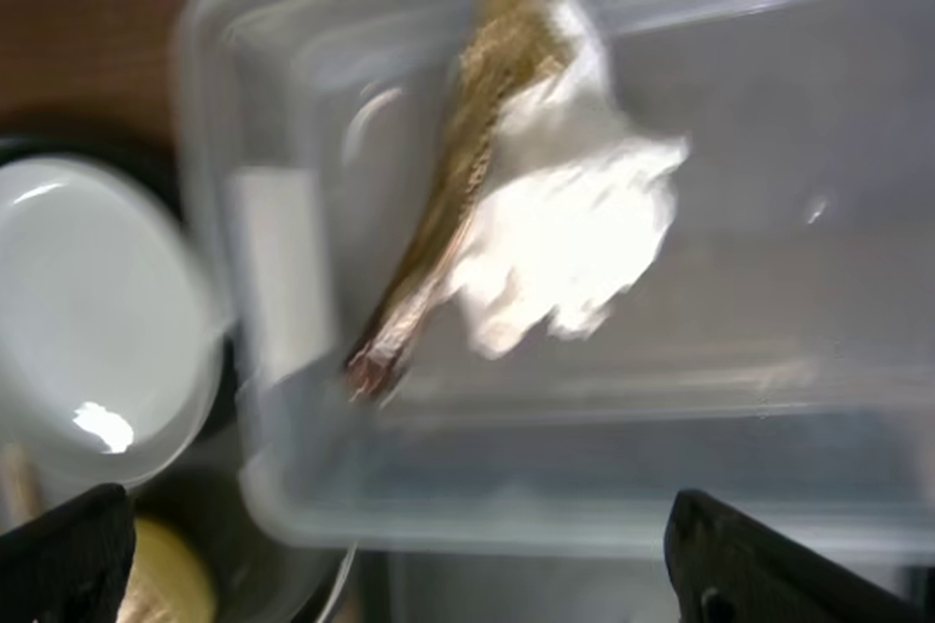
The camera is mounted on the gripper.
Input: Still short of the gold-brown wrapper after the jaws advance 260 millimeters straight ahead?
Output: No
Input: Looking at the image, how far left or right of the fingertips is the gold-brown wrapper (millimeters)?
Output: right 42
